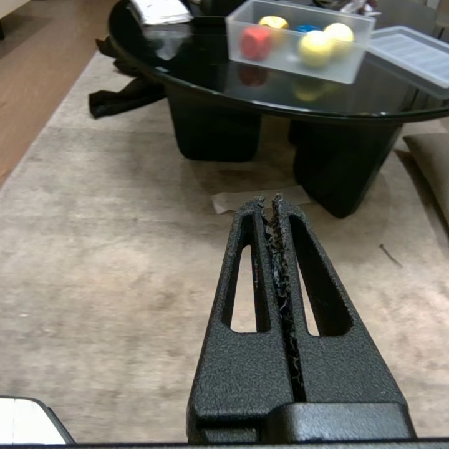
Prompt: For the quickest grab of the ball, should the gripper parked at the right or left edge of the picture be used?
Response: Right.

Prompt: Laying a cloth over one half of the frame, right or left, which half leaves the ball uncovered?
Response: Left.

